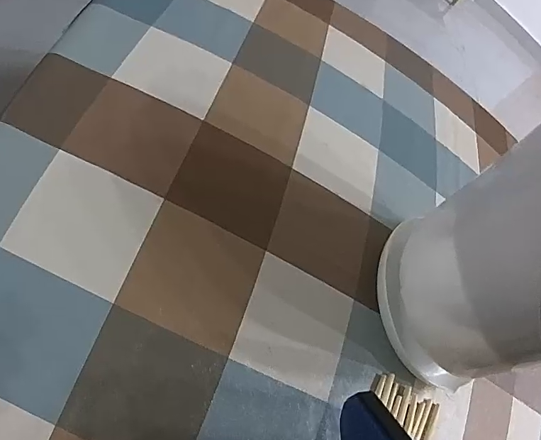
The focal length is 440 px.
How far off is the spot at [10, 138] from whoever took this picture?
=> Approximately 20.2 centimeters.
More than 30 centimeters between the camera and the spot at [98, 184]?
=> Nope.
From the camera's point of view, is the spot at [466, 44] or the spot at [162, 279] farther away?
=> The spot at [466, 44].
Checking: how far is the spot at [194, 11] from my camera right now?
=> Approximately 30.9 centimeters.
